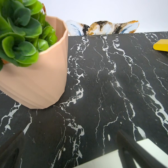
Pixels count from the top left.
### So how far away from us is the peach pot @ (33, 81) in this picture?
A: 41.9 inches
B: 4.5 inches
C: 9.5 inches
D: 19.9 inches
B

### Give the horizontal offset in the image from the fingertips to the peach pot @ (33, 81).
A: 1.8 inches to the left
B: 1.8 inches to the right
A

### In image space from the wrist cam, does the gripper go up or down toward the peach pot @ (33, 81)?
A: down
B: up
B

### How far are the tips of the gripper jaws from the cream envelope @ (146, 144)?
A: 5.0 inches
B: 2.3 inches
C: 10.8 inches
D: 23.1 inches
A

